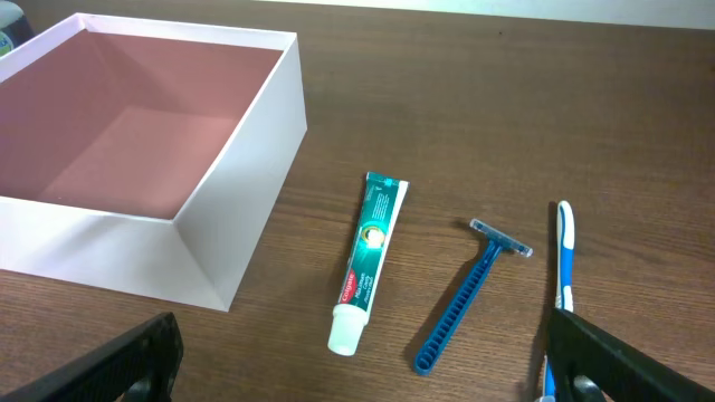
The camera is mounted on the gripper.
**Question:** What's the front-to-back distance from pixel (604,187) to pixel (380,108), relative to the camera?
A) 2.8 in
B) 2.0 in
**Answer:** A)

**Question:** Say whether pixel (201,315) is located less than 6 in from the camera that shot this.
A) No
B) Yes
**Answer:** A)

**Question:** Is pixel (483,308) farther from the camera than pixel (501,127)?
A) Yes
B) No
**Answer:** B)

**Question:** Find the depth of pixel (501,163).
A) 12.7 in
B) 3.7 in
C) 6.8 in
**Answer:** A)

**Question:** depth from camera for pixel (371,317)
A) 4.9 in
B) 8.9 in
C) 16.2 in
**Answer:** B)

